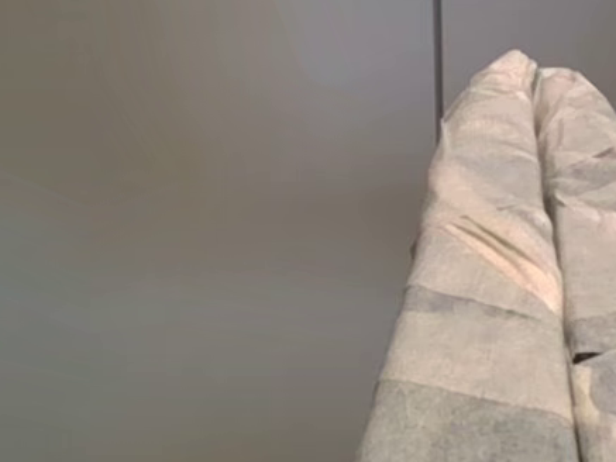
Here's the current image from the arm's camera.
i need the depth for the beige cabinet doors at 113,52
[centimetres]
53.7 cm from the camera.
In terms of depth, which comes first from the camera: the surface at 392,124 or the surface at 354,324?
It's the surface at 392,124.
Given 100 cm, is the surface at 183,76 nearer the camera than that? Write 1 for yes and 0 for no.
1
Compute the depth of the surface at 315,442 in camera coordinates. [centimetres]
It's roughly 86.8 cm from the lens.
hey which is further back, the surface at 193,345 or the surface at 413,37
The surface at 193,345 is deeper.
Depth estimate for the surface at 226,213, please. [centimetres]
Its depth is about 63.6 cm.
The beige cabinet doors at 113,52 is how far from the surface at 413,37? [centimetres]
That's roughly 17.1 cm.
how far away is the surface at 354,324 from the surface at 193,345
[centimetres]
Roughly 12.7 cm in a straight line.
